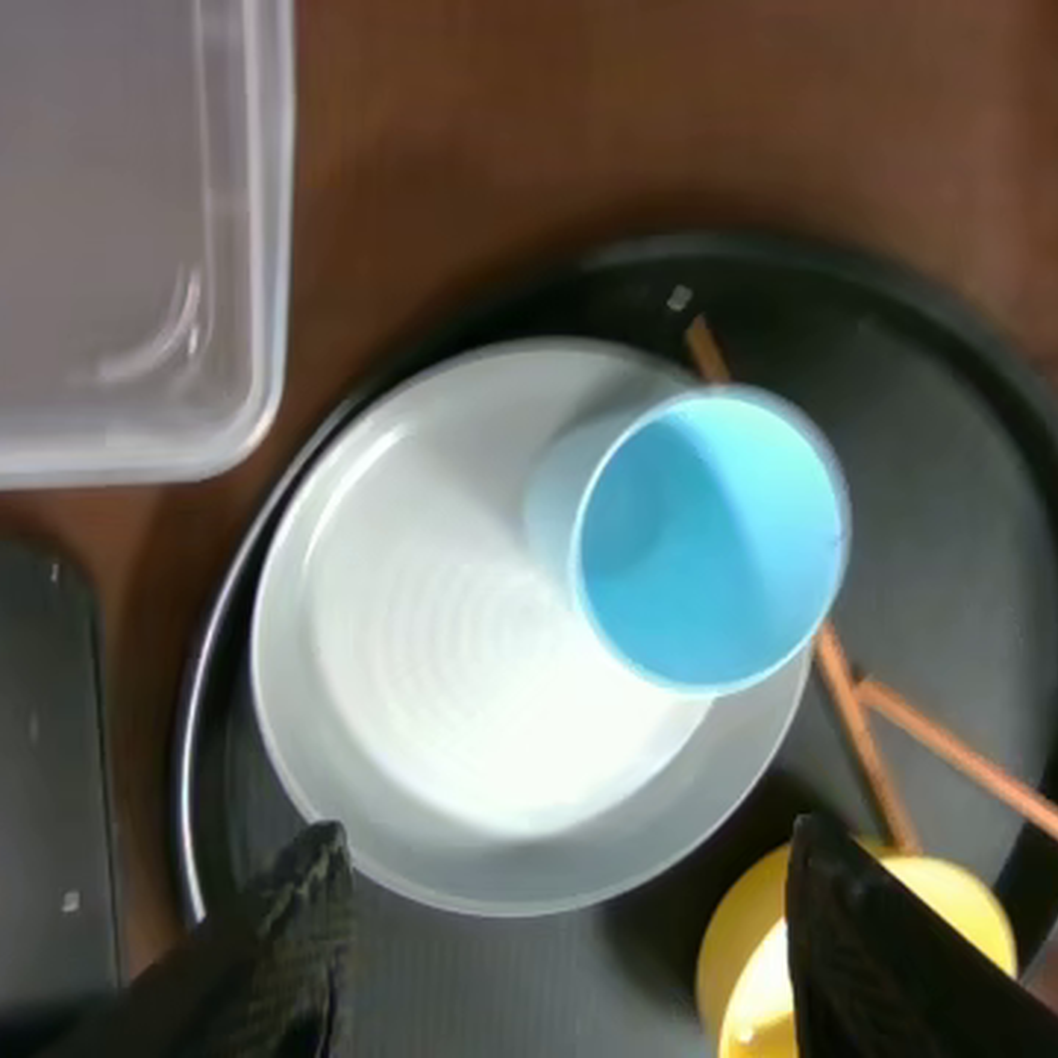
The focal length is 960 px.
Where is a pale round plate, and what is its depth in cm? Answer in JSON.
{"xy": [521, 777], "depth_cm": 33.4}
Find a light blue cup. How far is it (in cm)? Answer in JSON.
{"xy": [683, 501], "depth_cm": 32.6}
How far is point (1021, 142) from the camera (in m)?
0.360
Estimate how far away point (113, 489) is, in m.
0.283
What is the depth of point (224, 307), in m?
0.278
